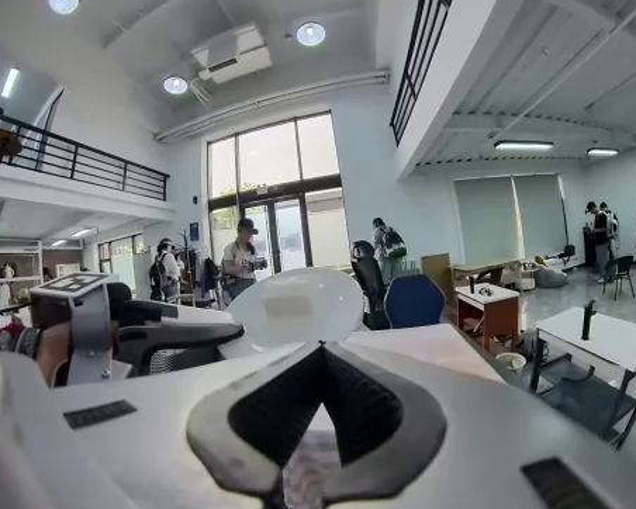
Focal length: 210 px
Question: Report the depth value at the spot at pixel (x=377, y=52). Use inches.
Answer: approximately 118.5 in

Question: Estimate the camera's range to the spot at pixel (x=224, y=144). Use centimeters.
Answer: approximately 486.1 cm

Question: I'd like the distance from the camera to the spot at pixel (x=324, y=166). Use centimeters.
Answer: approximately 451.6 cm

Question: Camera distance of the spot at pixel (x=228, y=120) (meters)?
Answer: approximately 4.455 m

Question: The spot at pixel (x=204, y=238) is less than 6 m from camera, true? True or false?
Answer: true

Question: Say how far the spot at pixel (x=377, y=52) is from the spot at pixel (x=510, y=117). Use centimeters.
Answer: approximately 282.6 cm

